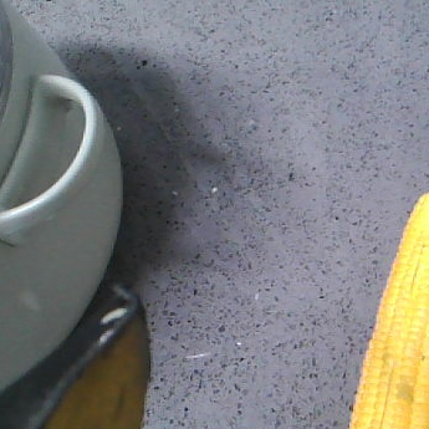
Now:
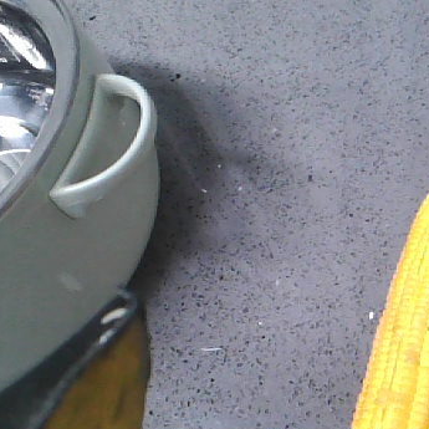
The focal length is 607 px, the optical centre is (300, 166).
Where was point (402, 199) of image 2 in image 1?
[392, 199]
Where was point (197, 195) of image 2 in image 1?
[167, 199]
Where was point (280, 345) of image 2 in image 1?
[260, 368]
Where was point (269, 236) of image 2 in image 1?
[246, 244]
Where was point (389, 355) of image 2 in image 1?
[380, 388]
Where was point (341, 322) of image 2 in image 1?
[327, 341]
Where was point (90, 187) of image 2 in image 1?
[29, 211]
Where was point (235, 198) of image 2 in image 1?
[209, 201]
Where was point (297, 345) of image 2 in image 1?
[279, 367]
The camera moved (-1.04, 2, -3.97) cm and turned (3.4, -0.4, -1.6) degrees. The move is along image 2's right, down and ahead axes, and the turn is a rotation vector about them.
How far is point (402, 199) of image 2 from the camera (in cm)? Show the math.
In image 1: (392, 199)
Lens distortion: small
With the camera's turn undone = (392, 199) rotated by (-3.4, 0.4, 1.6) degrees = (395, 238)
Disparity in y = 238 - 199 = 39 px
Pixels from centre = 238 - 166 = 72 px
Depth = (focal length * move down - pixels from centre * move ahead) / disparity = (607 * 2 - 72 * (-3.97)) / 39 = (1214 - (-285.84)) / 39 = 1499.84 / 39 = 38.5 cm
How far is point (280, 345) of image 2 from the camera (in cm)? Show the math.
In image 1: (260, 368)
Lens distortion: small
With the camera's turn undone = (260, 368) rotated by (-3.4, 0.4, 1.6) degrees = (257, 408)
Disparity in y = 408 - 345 = 63 px
Pixels from centre = 408 - 166 = 242 px
Depth = (focal length * move down - pixels from centre * move ahead) / disparity = (607 * 2 - 242 * (-3.97)) / 63 = (1214 - (-960.74)) / 63 = 2174.74 / 63 = 34.5 cm
